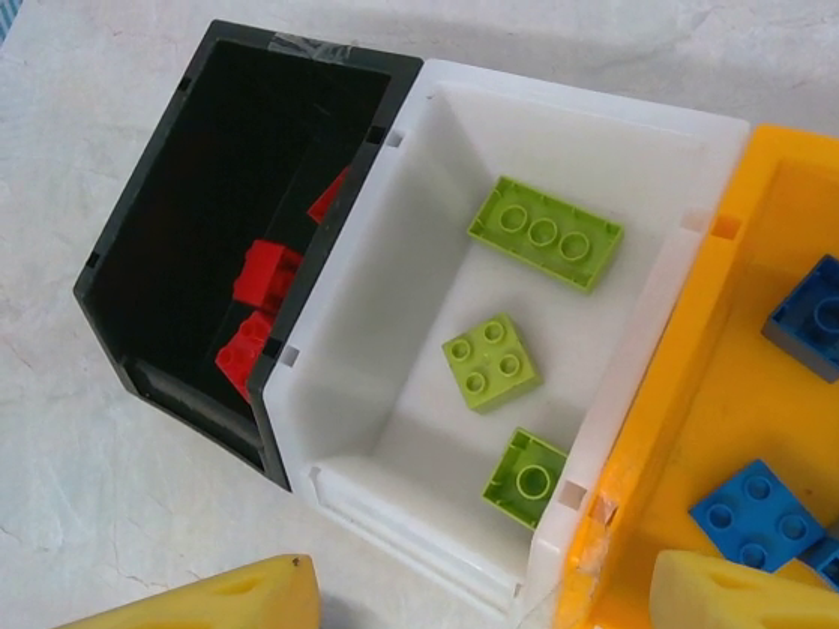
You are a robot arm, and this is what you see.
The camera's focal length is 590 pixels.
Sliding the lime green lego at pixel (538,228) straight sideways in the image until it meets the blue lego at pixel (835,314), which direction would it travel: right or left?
right
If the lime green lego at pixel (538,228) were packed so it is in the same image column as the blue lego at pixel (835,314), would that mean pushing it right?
yes
